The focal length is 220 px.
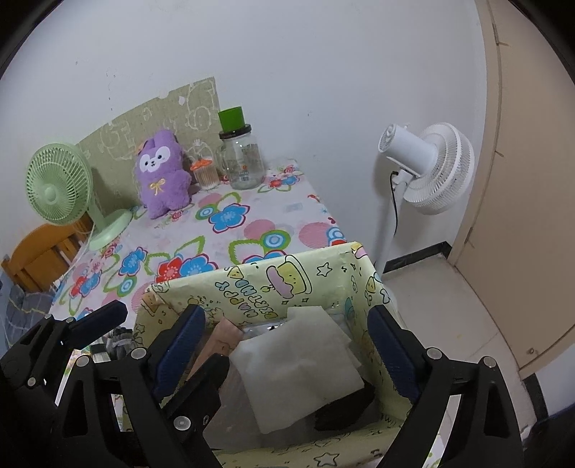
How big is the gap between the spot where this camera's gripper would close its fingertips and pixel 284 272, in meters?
0.05

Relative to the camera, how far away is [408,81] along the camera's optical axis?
0.48 m

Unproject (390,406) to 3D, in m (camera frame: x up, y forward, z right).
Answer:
(-0.114, 0.114, 0.075)

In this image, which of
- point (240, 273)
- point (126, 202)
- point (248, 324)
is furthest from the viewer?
point (126, 202)

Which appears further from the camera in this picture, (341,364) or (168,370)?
(341,364)

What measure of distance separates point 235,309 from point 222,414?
0.10 meters

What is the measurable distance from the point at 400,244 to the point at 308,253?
101.0 cm

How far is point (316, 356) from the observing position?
0.14 metres

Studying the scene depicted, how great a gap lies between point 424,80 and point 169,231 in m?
0.88

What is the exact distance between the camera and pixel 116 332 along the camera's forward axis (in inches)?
8.34

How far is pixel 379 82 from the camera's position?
0.48 m

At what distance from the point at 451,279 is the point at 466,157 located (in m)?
0.92

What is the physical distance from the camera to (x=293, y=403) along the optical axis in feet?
0.40

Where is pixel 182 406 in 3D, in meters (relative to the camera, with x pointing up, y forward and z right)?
(-0.062, 0.062, -0.040)

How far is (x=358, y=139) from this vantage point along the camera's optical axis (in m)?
0.60

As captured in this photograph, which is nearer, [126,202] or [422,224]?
[126,202]

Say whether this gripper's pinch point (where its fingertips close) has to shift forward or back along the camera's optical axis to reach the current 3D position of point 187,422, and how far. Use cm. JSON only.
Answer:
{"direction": "back", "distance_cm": 7.2}

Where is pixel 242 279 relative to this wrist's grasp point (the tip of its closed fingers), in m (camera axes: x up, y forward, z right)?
(0.010, 0.047, -0.037)

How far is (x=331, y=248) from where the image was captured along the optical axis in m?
0.17

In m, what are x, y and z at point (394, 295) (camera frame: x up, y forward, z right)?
(-0.255, 1.054, 0.576)

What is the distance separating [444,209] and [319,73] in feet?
1.62

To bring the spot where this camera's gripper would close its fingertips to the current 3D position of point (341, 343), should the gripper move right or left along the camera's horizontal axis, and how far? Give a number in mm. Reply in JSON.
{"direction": "right", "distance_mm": 38}

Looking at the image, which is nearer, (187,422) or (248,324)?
(187,422)

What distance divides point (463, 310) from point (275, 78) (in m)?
1.31

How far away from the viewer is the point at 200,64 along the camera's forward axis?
382 millimetres

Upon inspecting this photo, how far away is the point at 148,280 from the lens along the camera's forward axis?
321mm

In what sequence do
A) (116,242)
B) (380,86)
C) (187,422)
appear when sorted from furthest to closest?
1. (380,86)
2. (116,242)
3. (187,422)
